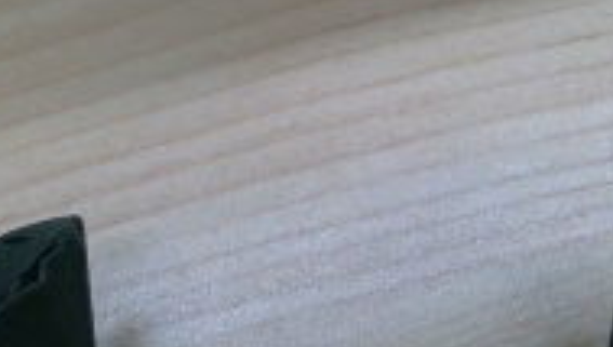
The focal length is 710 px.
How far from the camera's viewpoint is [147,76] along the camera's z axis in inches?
5.24

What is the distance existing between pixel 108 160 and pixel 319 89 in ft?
0.132

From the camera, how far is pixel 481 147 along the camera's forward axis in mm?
125

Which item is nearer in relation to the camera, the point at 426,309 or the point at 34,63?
the point at 426,309

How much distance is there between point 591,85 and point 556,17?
0.017 meters

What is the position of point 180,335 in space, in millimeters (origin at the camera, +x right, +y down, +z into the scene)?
(-19, 25, 106)

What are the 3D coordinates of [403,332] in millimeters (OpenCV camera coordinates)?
(15, 24, 106)

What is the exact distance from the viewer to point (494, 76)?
0.133 m

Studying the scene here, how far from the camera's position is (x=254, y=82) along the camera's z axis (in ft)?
0.434

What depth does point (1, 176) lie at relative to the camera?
121 millimetres

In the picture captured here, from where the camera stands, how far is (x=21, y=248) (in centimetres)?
7.9

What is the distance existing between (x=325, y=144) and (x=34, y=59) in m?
0.059

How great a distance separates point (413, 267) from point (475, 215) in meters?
0.014

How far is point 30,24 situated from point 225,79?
4.2cm

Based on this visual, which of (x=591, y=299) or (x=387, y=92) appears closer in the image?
(x=591, y=299)

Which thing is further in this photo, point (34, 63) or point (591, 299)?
point (34, 63)

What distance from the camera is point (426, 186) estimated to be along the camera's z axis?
0.394 ft

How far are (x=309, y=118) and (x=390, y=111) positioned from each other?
0.015 meters

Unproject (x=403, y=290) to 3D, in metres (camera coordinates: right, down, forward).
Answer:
(0.015, 0.018, 0.110)

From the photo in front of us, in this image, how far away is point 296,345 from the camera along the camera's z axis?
0.105 meters

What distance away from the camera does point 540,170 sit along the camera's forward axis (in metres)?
0.122
